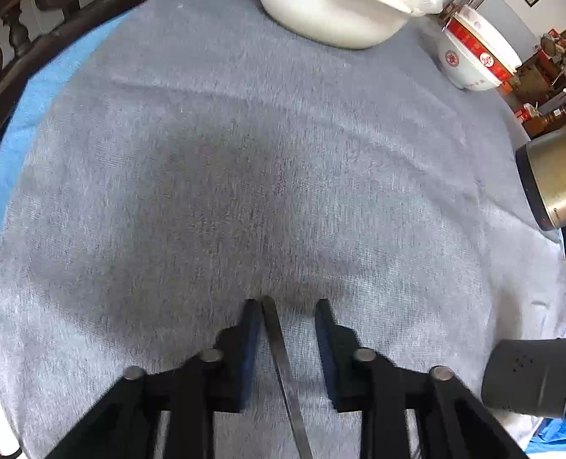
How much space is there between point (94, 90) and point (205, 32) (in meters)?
0.105

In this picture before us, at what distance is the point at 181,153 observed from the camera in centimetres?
13.7

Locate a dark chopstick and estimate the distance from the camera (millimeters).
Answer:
[284,372], 121 millimeters

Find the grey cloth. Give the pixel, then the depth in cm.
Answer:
(242, 162), 14.6 cm

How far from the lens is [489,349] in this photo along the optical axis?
0.547ft

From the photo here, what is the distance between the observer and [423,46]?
0.281 m

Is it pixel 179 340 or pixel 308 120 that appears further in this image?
pixel 308 120

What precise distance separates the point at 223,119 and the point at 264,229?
7.5cm

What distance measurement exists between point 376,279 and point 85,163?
192mm

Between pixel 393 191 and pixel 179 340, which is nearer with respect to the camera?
pixel 179 340

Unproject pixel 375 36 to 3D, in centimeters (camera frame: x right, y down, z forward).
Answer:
(8.9, -19.0, 18.8)

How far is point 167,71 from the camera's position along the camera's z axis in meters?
0.149

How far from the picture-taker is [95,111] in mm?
126

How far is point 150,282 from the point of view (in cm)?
11.5

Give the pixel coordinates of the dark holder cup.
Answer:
[532,376]

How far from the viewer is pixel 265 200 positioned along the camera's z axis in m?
0.143

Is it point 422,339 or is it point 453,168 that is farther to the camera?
point 453,168

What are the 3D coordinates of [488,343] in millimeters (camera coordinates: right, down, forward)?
(195, 105, 168)

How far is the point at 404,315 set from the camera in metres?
0.149

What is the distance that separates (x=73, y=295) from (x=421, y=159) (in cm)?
26.3
